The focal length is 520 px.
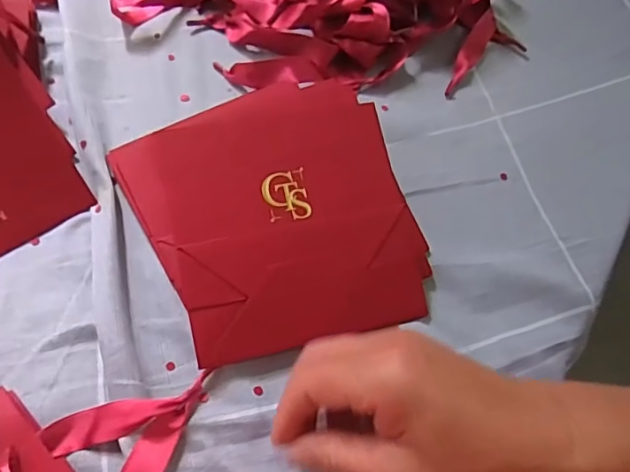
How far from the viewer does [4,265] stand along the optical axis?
1.044ft

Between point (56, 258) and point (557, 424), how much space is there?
289 mm

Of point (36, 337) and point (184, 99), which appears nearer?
point (36, 337)

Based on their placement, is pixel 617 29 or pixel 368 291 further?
pixel 617 29

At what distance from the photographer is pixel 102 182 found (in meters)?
0.339

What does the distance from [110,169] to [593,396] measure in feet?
1.007

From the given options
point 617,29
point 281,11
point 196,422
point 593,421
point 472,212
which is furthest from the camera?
point 617,29

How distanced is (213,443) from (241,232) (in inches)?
4.53

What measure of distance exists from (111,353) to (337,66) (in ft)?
0.888

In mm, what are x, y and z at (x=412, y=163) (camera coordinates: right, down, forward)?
(71, -53, 384)

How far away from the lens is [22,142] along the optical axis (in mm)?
320

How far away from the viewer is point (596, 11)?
46.5 centimetres

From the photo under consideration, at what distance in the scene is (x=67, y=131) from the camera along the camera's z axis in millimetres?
367

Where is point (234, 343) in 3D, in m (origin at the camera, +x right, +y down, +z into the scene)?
(-0.044, 0.059, 0.286)

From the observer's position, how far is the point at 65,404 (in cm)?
28.2

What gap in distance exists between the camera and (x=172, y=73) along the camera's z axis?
0.401 m

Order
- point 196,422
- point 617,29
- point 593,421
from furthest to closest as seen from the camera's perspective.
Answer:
point 617,29 → point 196,422 → point 593,421

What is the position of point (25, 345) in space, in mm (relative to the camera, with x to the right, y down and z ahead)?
(-168, 63, 296)

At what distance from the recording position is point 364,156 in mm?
323

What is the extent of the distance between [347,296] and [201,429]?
4.20 inches

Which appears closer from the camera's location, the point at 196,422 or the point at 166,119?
the point at 196,422

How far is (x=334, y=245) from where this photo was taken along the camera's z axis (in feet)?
1.003

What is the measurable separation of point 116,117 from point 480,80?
0.933ft
